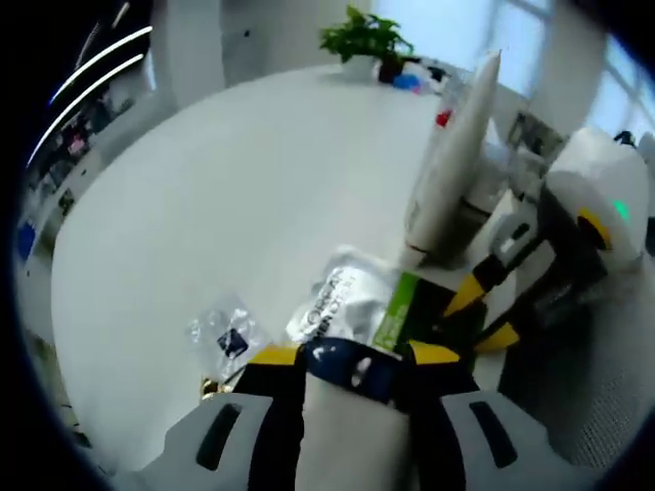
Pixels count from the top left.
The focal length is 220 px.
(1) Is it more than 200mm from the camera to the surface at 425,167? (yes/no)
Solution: no
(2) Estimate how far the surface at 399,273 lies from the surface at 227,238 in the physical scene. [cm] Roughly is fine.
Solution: 18cm
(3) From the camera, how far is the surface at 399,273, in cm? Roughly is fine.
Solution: 20cm
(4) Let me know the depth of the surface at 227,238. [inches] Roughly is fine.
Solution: 8in
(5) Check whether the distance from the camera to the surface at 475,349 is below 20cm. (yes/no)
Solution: yes
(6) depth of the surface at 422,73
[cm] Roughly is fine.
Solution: 62cm
